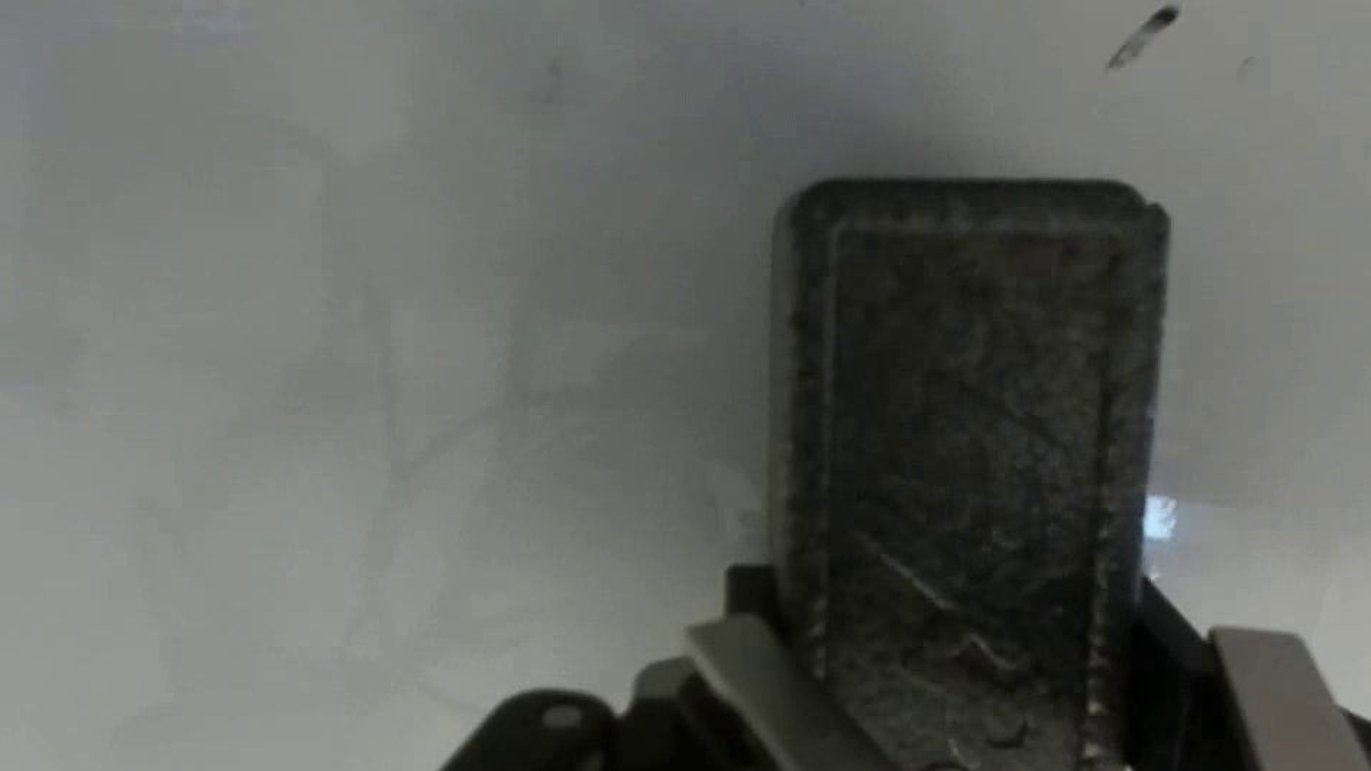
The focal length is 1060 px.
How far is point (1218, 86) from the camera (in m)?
0.180
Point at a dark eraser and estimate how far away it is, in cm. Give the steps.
Position in the image: (986, 386)
Edge pixels: (770, 517), (1142, 523)
Span in pixels = sqrt((1142 - 770)^2 + (523 - 517)^2) = 372 px
Physical span: about 4.9 cm
Depth = focal length * physical span / span in pixels = 1060 * 4.9 / 372 = 14.0 cm
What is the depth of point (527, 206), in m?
0.186
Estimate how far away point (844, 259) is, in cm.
13.4
